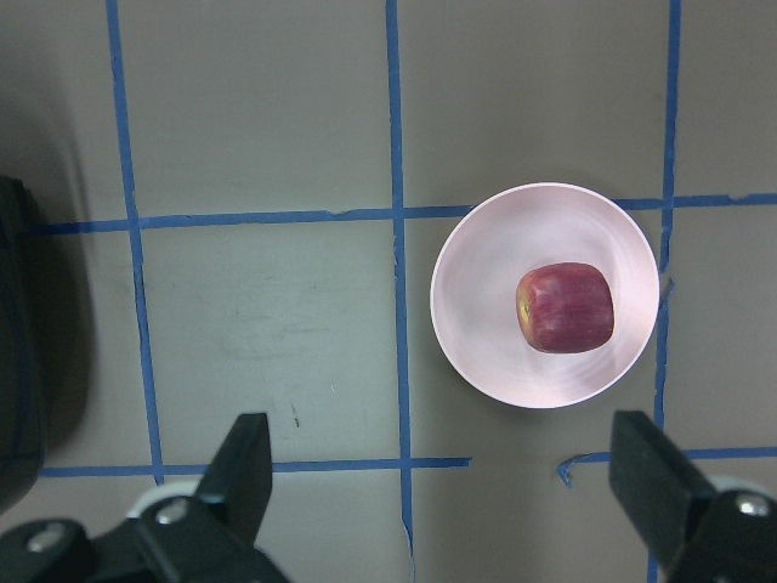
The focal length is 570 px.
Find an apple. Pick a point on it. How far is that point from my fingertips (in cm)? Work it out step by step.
Where the fingertips would meet: pixel (439, 427), depth ≈ 15.9 cm
Apple: pixel (567, 307), depth ≈ 43.4 cm
Ahead = object depth - fingertip depth = 43.4 - 15.9 = 27.5 cm
Right of the fingertips ≈ 11.8 cm
Down from the fingertips ≈ -2.4 cm
Total distance = √(ahead² + right² + down²) = √(27.5² + 11.8² + (-2.4)²) = 30.0 cm
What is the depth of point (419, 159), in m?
0.496
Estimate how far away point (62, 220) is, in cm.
50.7
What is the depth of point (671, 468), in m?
0.115
